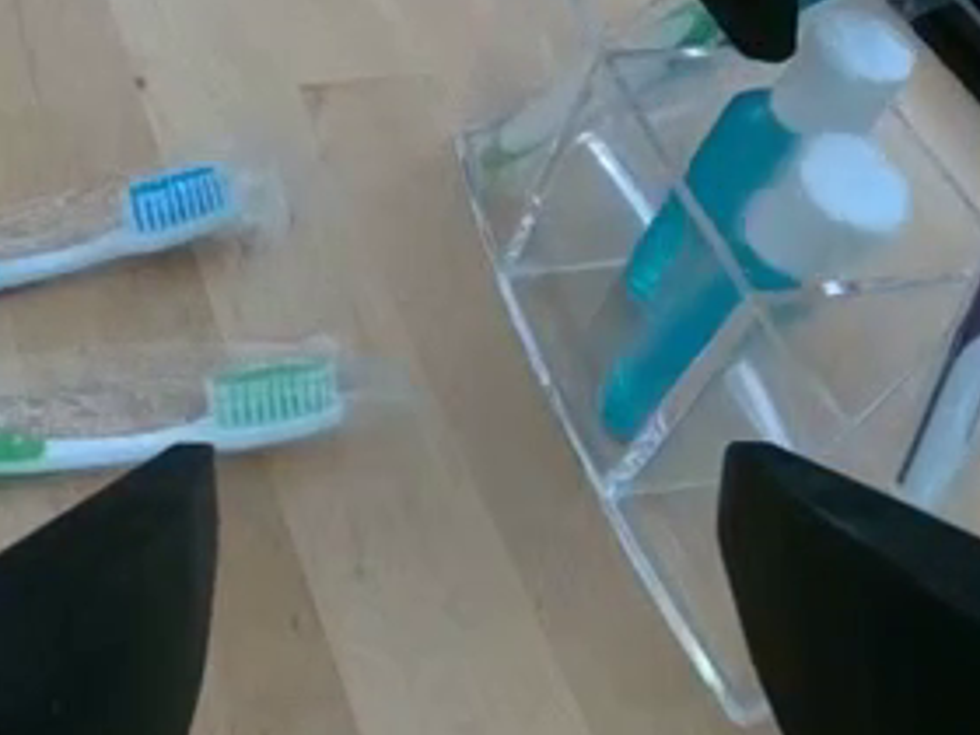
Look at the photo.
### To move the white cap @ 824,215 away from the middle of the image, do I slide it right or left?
right

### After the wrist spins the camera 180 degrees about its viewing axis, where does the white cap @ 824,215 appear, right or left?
left

